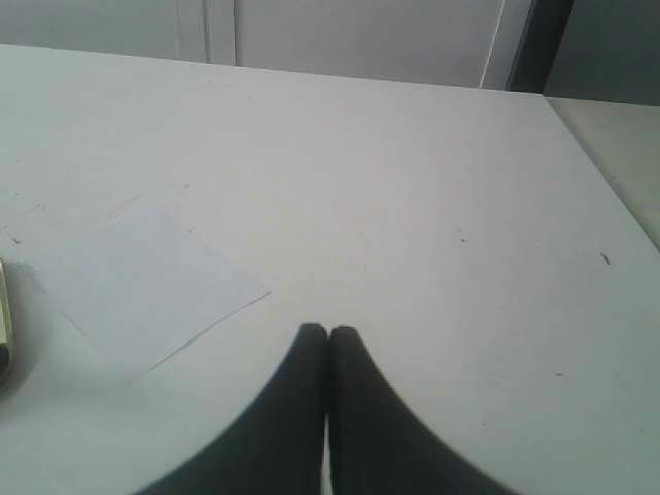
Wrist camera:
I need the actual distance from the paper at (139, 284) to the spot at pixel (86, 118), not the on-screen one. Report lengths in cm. 28.0
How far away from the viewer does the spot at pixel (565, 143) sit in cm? 55.6
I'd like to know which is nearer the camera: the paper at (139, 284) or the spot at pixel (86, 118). paper at (139, 284)
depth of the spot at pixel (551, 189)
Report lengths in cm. 47.9
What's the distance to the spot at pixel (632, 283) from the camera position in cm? 38.0
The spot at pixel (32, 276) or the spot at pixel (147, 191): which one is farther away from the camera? spot at pixel (147, 191)
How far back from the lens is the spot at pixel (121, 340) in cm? 31.7
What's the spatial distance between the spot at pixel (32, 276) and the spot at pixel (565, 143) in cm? 52.0
